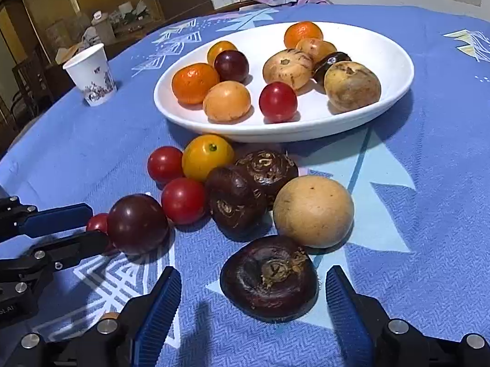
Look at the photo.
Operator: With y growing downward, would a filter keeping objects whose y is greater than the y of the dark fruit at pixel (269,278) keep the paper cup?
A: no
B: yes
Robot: A
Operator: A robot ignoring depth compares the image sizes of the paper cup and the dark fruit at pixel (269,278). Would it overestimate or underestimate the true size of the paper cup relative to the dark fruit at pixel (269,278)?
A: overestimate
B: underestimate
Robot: B
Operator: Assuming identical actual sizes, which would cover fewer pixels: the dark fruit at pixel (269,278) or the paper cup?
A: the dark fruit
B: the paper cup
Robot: B
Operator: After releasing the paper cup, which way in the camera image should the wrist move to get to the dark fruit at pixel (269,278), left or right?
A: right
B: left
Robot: A
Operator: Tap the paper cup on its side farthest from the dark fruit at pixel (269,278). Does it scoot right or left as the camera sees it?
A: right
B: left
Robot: A
